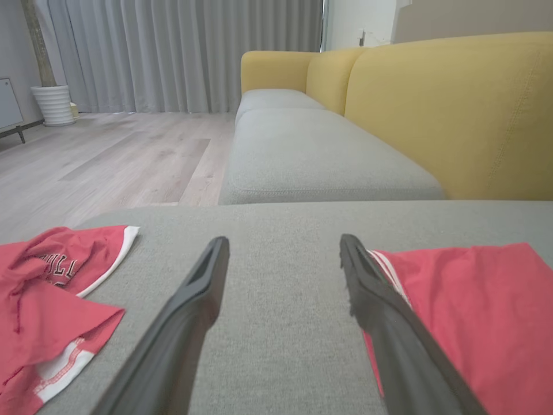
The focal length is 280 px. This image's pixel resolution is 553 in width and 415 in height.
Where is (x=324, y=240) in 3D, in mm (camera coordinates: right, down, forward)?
(63, 44, 372)

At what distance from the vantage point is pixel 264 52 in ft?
8.941

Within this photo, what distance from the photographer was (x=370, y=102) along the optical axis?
4.134ft

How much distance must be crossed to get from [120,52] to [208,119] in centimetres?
133.6

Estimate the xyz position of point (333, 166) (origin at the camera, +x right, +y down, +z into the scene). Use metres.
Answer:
(0.145, -0.105, 0.720)

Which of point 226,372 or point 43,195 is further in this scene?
point 43,195

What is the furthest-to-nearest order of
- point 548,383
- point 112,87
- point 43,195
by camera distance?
point 112,87
point 43,195
point 548,383

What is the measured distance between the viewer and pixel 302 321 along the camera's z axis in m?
0.255

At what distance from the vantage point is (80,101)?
3.499m

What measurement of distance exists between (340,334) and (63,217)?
1.365 meters

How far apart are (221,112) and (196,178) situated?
2327 mm

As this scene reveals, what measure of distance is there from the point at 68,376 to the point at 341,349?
22.1 centimetres

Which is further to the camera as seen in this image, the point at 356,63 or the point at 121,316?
the point at 356,63

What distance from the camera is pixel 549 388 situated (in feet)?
0.563

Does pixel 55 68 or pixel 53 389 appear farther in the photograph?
pixel 55 68

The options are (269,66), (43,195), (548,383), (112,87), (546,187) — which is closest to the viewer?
(548,383)

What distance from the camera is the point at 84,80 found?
341.3 centimetres

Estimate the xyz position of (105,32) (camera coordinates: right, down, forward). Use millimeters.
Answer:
(-1950, -1994, 3232)

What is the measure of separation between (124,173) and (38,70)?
7.230 ft

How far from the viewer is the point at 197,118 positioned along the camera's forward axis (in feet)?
10.768

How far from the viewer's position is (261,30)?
3.351 m

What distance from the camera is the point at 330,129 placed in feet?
3.498

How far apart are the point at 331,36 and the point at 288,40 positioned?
66.3 centimetres
